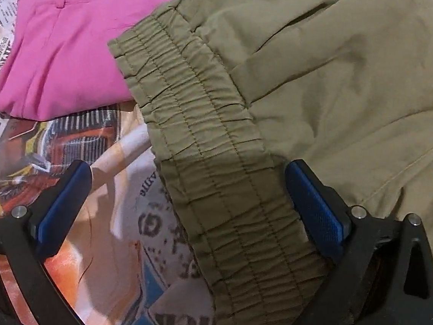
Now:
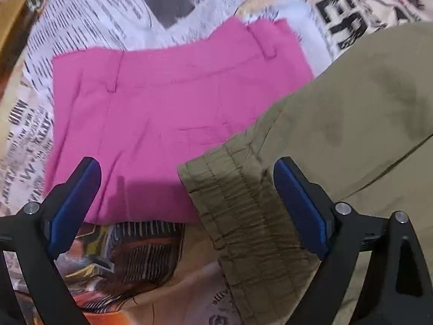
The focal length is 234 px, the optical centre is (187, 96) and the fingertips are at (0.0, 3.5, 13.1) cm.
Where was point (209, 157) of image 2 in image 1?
[137, 25]
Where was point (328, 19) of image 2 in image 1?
out of view
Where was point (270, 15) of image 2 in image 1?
out of view
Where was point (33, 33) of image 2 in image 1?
out of view
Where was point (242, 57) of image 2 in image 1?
out of view
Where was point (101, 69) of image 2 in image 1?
out of view
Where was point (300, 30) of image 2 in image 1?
out of view
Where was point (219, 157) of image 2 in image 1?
[145, 23]
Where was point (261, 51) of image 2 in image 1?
out of view
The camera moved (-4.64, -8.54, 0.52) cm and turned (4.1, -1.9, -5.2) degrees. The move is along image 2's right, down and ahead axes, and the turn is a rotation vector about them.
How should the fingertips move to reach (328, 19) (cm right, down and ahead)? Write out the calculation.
Match in image 1: out of view, so can't triangulate
Depth by eye: about 19.8 cm
Right of the camera: about 14.4 cm
Down from the camera: about -7.9 cm
From the fingertips = (right, down, depth) - fingertips = (14.4, -7.9, 19.8) - (0.0, 3.5, 13.1) = (14.4, -11.4, 6.7) cm
Is that point where the fingertips would close? no
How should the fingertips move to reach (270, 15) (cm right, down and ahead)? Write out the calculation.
Match in image 1: out of view, so can't triangulate
Depth by eye: about 23.1 cm
Right of the camera: about 9.0 cm
Down from the camera: about -8.8 cm
From the fingertips = (right, down, depth) - fingertips = (9.0, -8.8, 23.1) - (0.0, 3.5, 13.1) = (9.0, -12.3, 10.0) cm
Is that point where the fingertips would close? no
